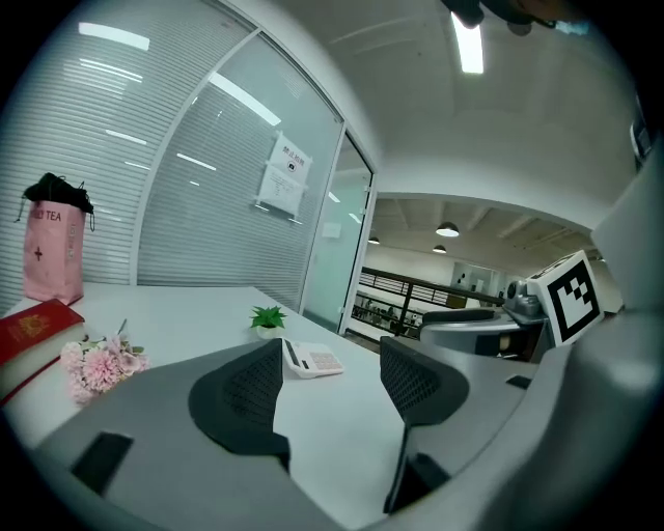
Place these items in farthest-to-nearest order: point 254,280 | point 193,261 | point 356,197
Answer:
1. point 356,197
2. point 254,280
3. point 193,261

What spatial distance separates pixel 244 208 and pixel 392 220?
201.65 inches

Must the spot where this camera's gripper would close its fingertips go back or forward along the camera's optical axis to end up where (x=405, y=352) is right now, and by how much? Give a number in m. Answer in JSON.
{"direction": "back", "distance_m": 0.045}

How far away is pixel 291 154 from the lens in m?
0.929

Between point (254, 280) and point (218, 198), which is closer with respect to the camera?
point (218, 198)

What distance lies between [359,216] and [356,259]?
652mm

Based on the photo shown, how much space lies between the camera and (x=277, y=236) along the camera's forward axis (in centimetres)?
104.3

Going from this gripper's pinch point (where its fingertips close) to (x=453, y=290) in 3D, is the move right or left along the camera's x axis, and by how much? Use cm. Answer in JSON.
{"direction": "right", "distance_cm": 163.4}

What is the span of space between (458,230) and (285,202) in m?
4.139

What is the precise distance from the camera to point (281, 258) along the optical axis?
1114 mm

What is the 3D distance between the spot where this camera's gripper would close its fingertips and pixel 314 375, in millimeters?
287

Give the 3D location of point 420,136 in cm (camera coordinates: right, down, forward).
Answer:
(153.8, -225.3, 203.8)

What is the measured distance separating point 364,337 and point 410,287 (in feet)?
3.246

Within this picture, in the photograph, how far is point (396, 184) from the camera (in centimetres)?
222.0

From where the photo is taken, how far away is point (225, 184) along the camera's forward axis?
2.207ft

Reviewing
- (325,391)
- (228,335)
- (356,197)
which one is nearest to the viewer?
(325,391)

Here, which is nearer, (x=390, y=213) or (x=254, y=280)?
(x=254, y=280)

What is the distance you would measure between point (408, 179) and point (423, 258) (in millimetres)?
3446

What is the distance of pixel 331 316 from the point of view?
2.237 metres

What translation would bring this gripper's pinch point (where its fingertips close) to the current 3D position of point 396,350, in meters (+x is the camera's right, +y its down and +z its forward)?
(0.025, -0.011, -0.040)

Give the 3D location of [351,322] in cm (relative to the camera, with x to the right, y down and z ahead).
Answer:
(33.3, 96.6, 260.3)

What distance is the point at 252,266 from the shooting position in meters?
0.926

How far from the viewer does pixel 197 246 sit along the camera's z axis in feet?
2.075

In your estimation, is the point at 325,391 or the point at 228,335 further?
the point at 228,335

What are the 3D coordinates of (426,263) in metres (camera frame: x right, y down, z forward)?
(3.161, -0.072, 4.753)

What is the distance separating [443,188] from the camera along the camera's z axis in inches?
75.34

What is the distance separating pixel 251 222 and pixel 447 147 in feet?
10.045
